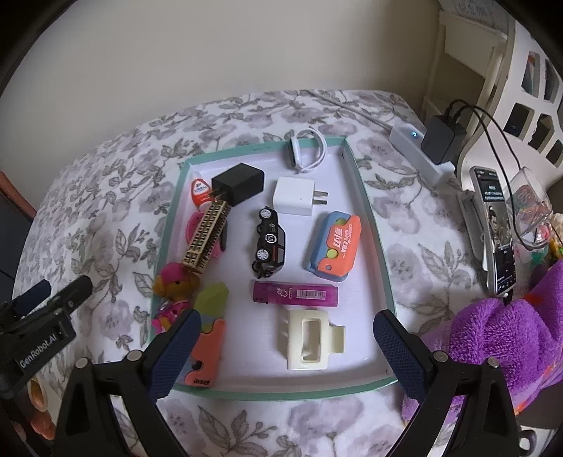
Tell me the coordinates of the black toy car in the camera's frame of reference, where the axes are x right, y up, z forward, in m.
(-0.015, -0.009, 0.191)
Where is the white charger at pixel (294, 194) located with respect to the camera? Answer as x, y, z in m, with axes x right, y up, z forward.
(0.009, 0.057, 0.224)
how far is the purple lighter from the camera along each axis (x right, y up, z forward)? give three numbers in m.
(-0.019, -0.042, 0.198)
